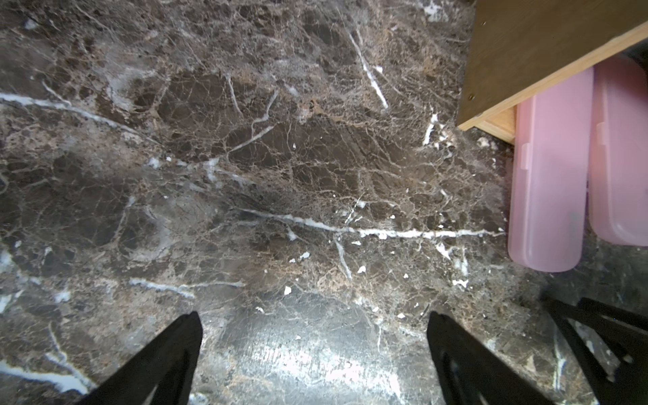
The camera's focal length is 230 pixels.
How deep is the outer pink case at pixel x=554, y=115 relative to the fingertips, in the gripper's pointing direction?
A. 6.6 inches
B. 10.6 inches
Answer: A
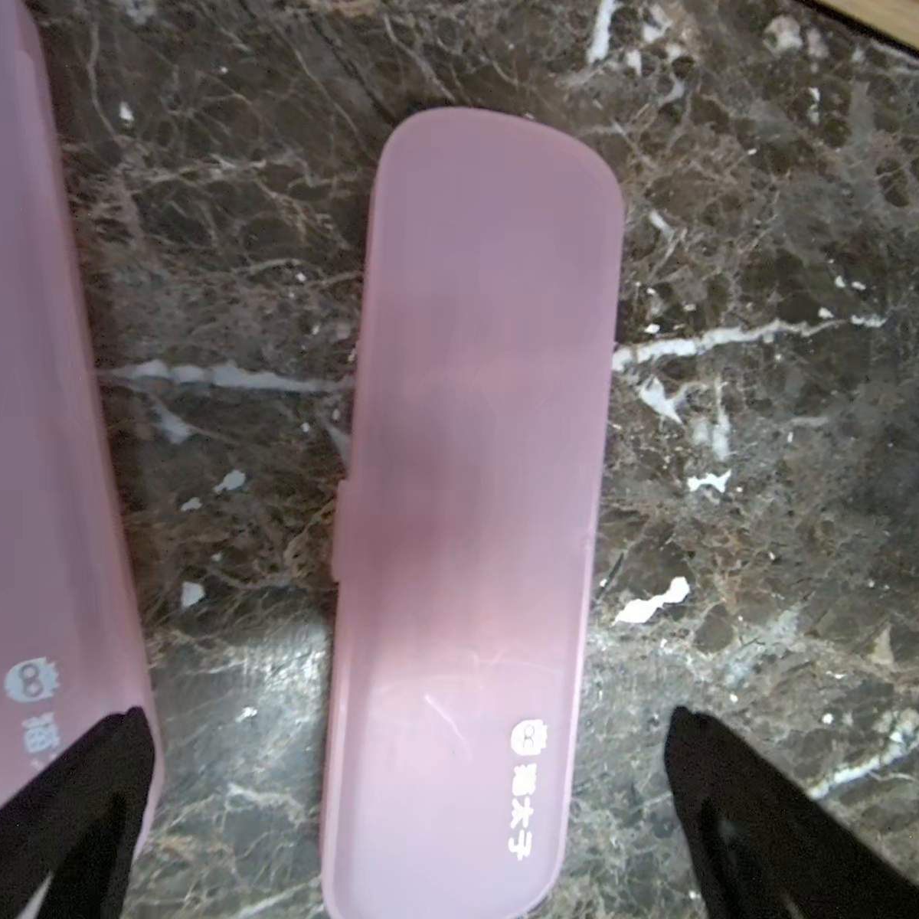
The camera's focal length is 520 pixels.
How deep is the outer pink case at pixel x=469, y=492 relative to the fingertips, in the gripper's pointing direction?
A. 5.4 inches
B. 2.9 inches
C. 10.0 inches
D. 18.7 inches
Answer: B
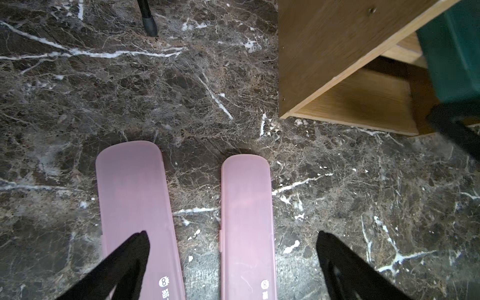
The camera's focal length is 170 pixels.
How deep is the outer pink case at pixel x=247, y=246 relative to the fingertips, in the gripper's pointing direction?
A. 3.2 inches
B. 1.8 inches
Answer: A
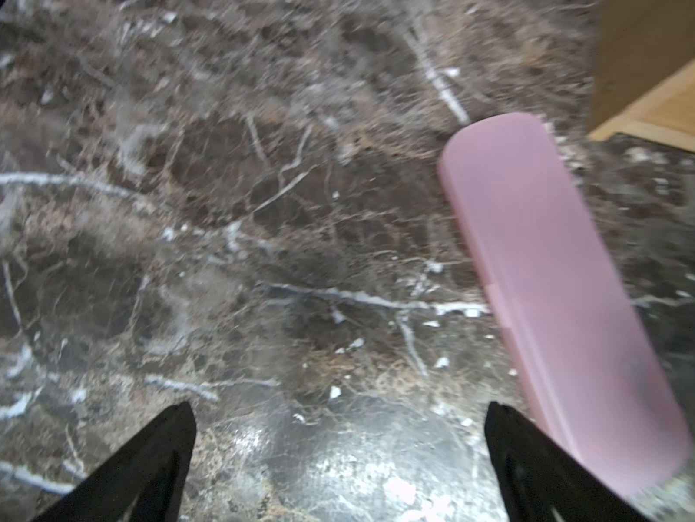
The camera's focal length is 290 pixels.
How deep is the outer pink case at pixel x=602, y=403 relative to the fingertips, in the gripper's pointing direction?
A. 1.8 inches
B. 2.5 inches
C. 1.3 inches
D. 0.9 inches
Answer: A
